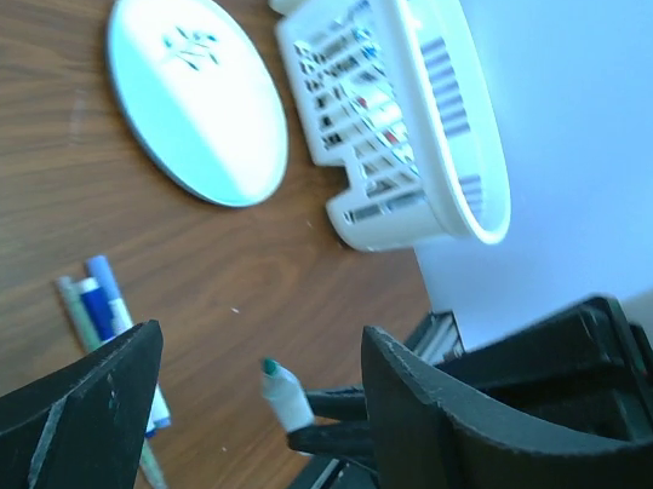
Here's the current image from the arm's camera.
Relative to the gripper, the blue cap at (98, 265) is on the left.
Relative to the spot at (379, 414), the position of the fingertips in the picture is higher.
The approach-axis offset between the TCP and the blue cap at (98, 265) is 11.9 cm.
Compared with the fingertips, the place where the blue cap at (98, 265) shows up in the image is higher.
